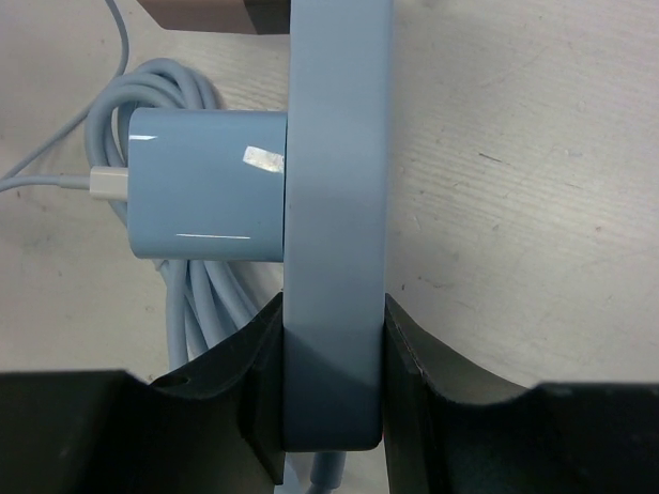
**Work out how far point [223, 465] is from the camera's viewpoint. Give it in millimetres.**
Estimated at 63 mm.

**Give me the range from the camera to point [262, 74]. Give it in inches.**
The camera is 7.8 in from point [262, 74].

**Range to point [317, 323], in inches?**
Around 4.3 in.

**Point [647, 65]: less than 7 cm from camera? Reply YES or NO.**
NO

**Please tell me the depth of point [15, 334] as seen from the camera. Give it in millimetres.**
The depth is 235 mm.

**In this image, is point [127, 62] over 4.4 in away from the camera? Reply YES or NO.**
YES

